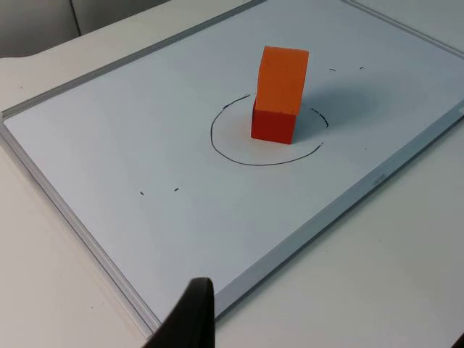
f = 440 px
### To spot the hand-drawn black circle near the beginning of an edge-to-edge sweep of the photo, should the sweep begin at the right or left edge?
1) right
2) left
1

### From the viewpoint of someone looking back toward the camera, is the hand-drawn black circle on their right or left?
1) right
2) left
2

